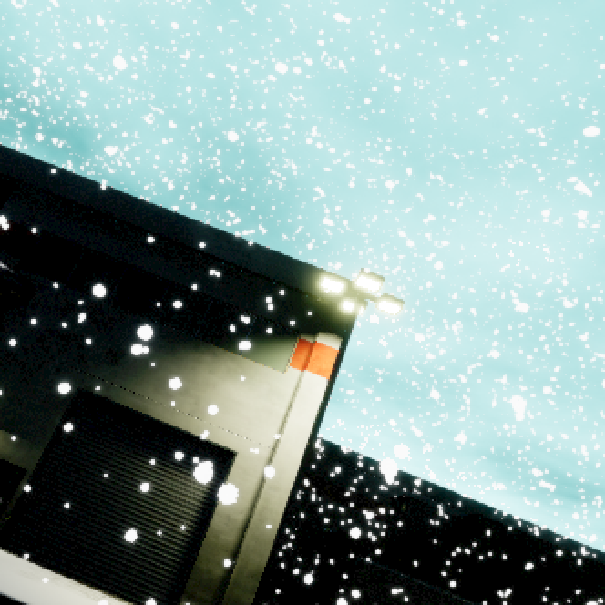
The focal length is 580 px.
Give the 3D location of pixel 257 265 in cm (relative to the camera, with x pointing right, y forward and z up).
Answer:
(-153, 1898, 121)

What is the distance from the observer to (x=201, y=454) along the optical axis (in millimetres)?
16920

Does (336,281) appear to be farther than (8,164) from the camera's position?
No

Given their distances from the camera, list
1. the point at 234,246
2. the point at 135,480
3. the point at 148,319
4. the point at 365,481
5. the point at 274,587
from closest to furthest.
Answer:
1. the point at 135,480
2. the point at 148,319
3. the point at 234,246
4. the point at 274,587
5. the point at 365,481

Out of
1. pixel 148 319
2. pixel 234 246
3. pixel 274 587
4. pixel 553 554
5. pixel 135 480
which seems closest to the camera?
pixel 135 480

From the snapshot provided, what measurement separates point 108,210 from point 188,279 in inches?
141

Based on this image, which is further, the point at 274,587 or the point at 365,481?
the point at 365,481

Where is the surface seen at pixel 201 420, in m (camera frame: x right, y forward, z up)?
(-3.03, 17.02, -3.46)

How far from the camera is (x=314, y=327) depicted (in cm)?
1874

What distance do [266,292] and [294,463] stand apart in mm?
5460

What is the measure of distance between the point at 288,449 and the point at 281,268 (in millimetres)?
5759

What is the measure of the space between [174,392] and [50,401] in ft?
11.6

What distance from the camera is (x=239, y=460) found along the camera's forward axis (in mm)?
16763

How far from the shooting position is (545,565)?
28058mm

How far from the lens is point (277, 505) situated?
16.3 metres

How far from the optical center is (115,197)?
19.1 meters

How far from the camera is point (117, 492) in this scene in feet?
52.9

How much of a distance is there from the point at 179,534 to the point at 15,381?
6.43 meters

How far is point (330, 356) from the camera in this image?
18.2 m

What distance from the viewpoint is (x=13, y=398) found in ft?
53.5

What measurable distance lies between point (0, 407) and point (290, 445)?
835 centimetres

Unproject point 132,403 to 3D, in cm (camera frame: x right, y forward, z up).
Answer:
(-505, 1684, -297)
